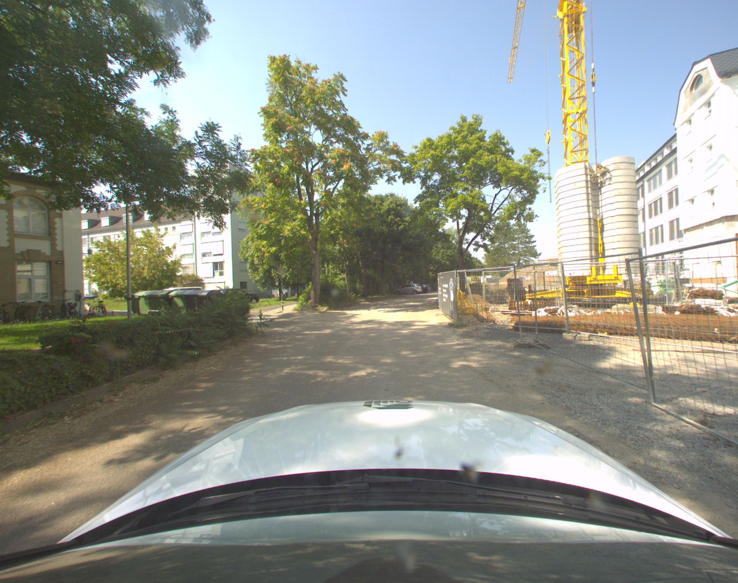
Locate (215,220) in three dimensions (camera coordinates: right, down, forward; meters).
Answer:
(-4.02, -1.85, 8.09)

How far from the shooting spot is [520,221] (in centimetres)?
1735

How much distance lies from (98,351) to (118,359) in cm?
38

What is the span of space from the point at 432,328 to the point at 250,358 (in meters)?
6.04

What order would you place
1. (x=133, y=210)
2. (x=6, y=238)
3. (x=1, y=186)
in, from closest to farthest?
(x=1, y=186) < (x=133, y=210) < (x=6, y=238)

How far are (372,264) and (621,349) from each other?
25.3 meters

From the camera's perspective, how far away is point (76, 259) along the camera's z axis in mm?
18516

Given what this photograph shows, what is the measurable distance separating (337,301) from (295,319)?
6299 mm

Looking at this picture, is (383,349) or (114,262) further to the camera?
(114,262)

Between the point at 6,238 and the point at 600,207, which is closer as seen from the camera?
the point at 600,207

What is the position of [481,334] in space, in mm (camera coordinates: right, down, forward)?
(3271, 1235, 8469)

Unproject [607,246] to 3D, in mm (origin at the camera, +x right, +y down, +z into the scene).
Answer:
(10634, -1978, 12713)

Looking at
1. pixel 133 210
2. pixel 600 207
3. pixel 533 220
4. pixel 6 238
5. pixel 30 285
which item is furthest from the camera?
pixel 30 285

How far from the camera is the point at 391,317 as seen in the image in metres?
14.0

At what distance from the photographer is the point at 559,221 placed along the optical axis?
13.9m

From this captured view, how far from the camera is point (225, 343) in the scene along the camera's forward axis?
790 cm

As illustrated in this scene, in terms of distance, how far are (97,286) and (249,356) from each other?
38373 millimetres

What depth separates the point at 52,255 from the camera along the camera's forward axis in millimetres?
17751

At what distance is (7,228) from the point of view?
641 inches

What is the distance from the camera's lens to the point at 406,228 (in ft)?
91.3

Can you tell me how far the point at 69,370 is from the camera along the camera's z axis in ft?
13.0

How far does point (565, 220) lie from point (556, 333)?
7377mm
